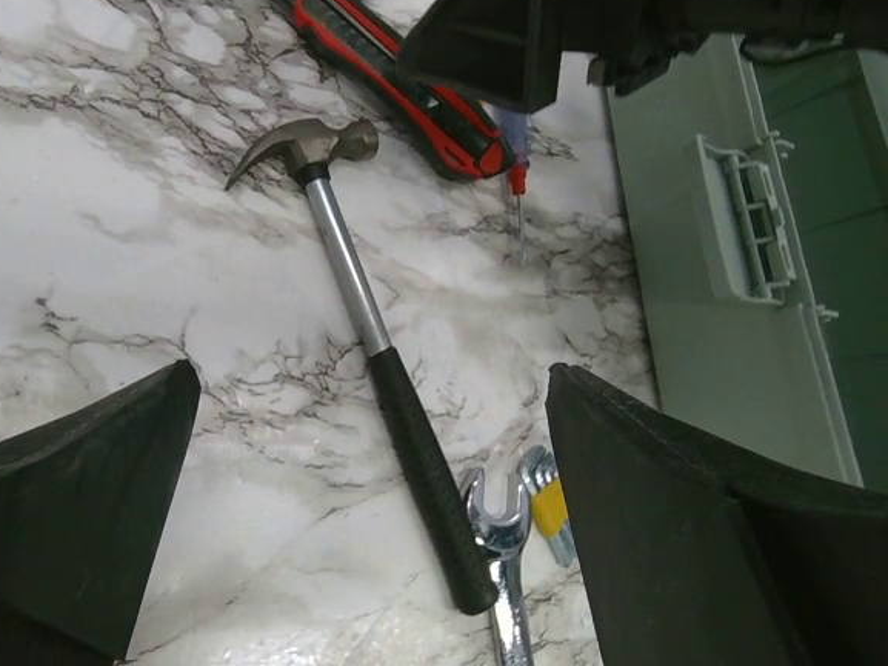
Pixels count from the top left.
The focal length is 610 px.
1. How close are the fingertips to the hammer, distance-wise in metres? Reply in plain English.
Distance from the fingertips to the hammer: 0.168 metres.
